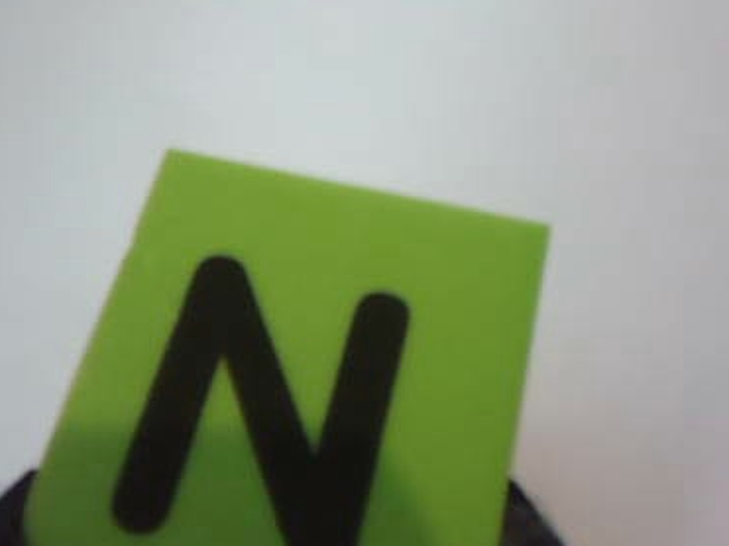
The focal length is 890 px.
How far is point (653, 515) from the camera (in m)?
0.162
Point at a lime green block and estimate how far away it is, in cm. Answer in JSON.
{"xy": [297, 385], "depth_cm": 9.2}
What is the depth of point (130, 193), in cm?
19.2
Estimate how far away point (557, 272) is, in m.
0.182
